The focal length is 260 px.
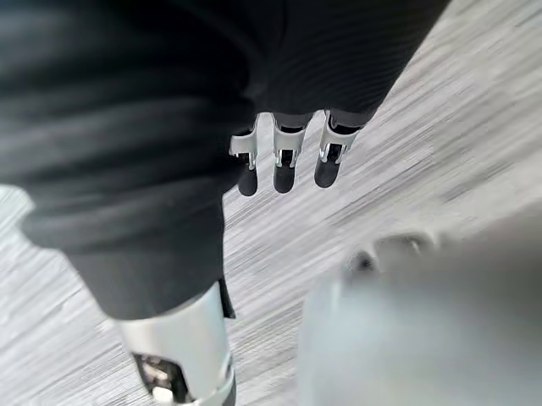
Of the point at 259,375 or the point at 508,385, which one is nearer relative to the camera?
the point at 508,385

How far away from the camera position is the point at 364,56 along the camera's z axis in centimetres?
6.3

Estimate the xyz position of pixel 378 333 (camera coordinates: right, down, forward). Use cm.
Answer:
(9.4, 9.8, 21.0)

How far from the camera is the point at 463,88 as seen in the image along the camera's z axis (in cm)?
59.5

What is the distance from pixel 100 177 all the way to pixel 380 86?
79mm

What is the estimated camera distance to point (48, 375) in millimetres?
1027

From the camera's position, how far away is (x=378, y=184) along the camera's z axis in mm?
625

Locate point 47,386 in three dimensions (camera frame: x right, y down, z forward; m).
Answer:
(-0.870, 0.697, 1.010)

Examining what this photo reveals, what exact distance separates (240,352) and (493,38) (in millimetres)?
997

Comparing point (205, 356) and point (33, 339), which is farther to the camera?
point (33, 339)

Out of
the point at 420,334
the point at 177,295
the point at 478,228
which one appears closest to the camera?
the point at 177,295

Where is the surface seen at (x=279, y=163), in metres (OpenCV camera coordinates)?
(0.010, -0.032, 0.165)

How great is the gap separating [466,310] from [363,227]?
43.4 centimetres

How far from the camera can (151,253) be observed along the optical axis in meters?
0.054

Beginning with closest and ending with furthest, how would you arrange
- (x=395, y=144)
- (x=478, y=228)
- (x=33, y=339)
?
(x=478, y=228) → (x=395, y=144) → (x=33, y=339)

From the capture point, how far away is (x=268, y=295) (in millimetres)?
685

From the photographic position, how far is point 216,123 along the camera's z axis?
4.9cm

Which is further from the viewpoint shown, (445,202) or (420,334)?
(445,202)

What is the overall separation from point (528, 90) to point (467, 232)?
0.342 m

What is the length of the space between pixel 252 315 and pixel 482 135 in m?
0.686

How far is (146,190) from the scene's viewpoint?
50 mm

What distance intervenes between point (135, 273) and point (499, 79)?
2.689 feet

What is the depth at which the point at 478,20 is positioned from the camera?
2.029 ft
